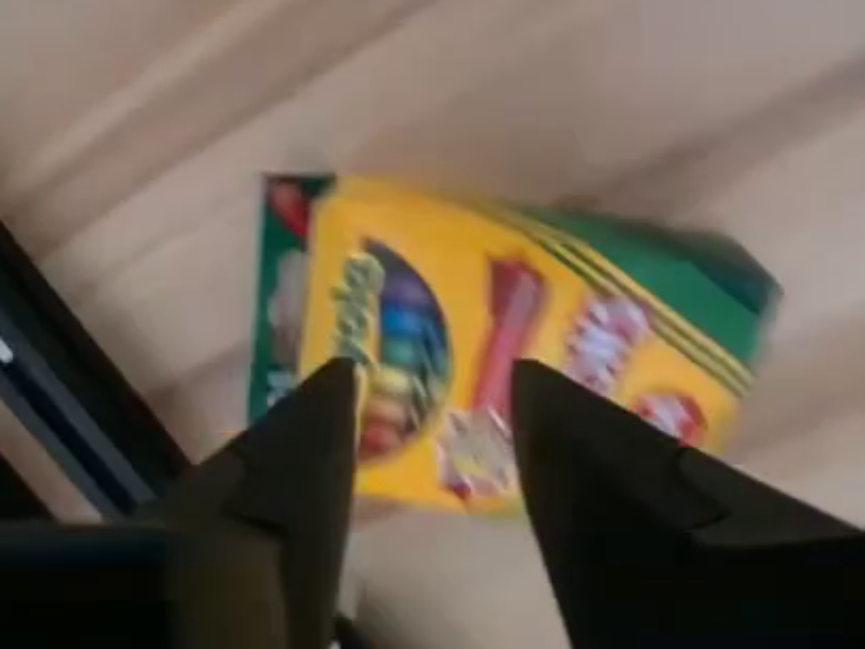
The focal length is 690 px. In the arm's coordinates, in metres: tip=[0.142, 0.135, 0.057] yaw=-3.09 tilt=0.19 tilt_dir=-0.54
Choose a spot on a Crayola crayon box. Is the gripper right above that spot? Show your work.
Crayola crayon box: pixel (422, 283)
Spot straight below the gripper: (450, 326)
Error right in the picture ≈ -0.006 m
Error up in the picture ≈ 0.009 m
Picture right, in the arm's axes = (cos(yaw), sin(yaw)) = (cos(-3.09), sin(-3.09)) = (-0.999, -0.052)
Picture up, in the arm's axes = (-sin(yaw), cos(yaw)) = (0.052, -0.999)
Move = error right * picture right + error up * picture up = -0.006 * (-0.999, -0.052) + 0.009 * (0.052, -0.999) = (0.006, -0.009) m
New position = tip + move = (0.142, 0.135) + (0.006, -0.009) = (0.148, 0.126) m
Length of the move = sqrt(0.006^2 + (-0.009)^2) = 0.011 m
Lined up (within 0.02 m)? 0.011 < 0.02, so yes
